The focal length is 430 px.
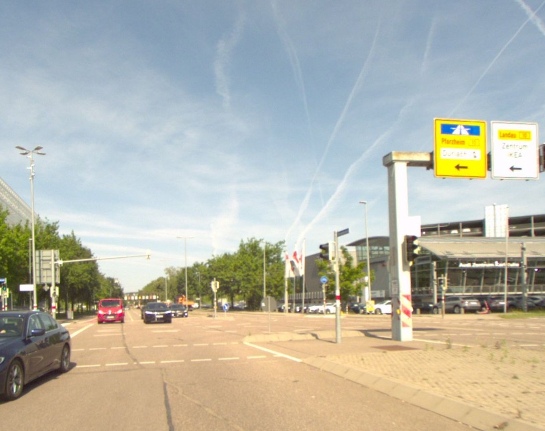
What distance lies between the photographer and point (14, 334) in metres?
7.31

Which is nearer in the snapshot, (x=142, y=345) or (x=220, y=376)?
(x=220, y=376)

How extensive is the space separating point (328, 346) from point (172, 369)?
19.1 feet

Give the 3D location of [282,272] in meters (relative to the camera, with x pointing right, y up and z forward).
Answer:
(1.22, -8.83, 65.80)

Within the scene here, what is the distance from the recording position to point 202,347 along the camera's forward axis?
1434 centimetres

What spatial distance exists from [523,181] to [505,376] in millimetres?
9552

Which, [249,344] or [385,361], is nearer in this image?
[385,361]

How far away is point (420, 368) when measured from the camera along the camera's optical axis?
8459mm

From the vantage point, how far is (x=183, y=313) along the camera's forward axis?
41.9 meters

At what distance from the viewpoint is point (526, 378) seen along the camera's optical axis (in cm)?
737

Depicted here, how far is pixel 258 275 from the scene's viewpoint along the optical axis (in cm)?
6916

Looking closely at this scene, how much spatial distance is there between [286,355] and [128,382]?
5104 mm

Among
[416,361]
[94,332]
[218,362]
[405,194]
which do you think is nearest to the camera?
[416,361]

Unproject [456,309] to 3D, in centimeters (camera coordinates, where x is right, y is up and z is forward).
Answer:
(1573, -848, 4010)

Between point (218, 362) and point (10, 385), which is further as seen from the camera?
point (218, 362)

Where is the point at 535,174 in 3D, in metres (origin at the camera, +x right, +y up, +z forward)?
(8.09, 1.05, 15.77)

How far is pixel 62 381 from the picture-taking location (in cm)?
824

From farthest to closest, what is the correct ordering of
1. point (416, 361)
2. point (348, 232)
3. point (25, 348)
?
1. point (348, 232)
2. point (416, 361)
3. point (25, 348)

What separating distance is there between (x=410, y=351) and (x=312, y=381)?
497 centimetres

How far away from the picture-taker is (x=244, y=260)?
73711mm

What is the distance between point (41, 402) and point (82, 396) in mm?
718

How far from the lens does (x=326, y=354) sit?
11.7 metres

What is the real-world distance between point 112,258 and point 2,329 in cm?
2780
